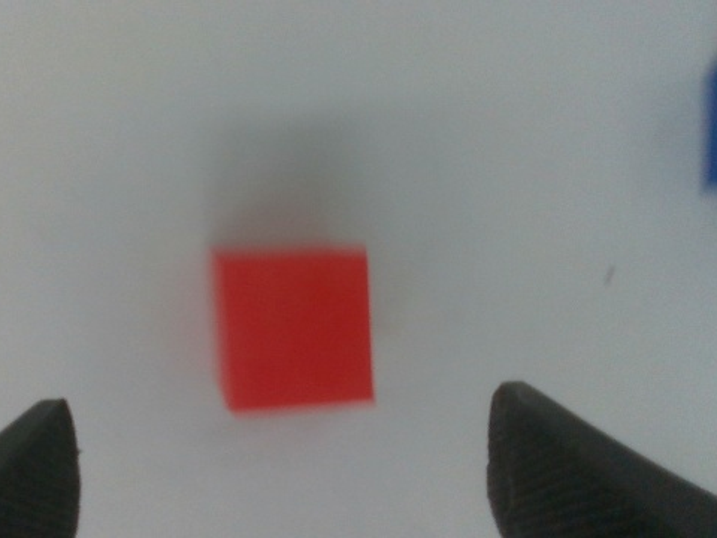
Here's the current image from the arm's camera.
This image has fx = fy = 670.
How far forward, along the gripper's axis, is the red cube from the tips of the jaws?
9.5 cm in the pointing direction.
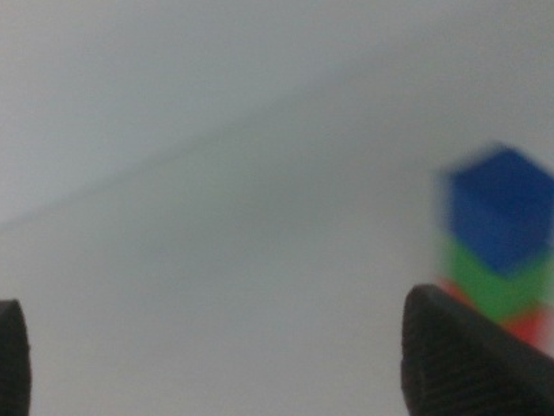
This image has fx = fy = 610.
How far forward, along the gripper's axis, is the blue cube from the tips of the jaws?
22.3 cm in the pointing direction.
